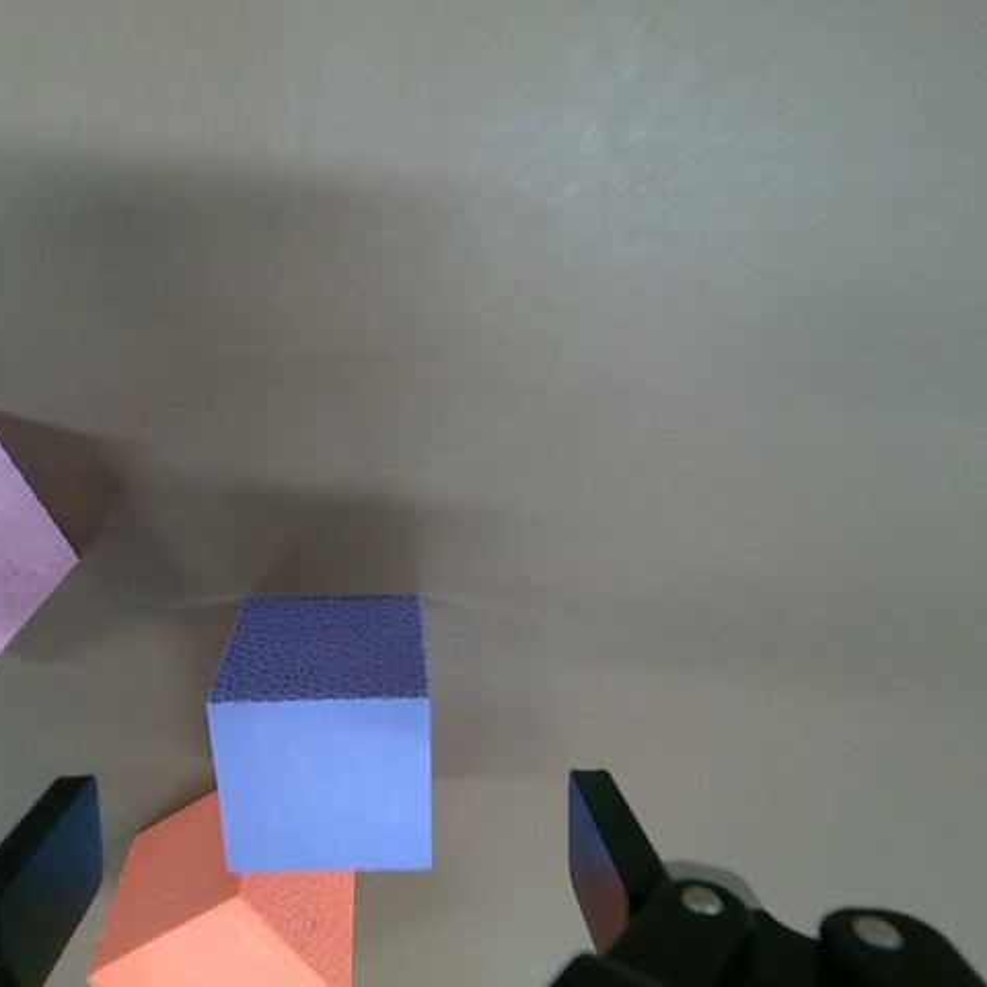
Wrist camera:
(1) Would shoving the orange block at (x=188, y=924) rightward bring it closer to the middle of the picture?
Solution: yes
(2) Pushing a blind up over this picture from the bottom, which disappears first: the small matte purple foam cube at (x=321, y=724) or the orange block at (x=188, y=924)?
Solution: the orange block
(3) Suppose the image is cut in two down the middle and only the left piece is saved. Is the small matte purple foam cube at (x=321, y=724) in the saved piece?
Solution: yes
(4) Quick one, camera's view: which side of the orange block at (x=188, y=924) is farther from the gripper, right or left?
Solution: left
